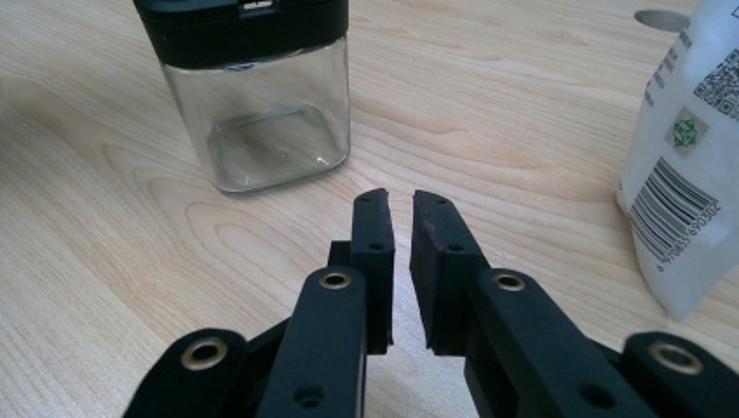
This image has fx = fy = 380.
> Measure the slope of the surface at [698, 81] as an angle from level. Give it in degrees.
86 degrees
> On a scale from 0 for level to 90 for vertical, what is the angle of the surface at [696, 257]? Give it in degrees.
88 degrees
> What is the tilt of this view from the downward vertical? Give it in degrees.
42 degrees
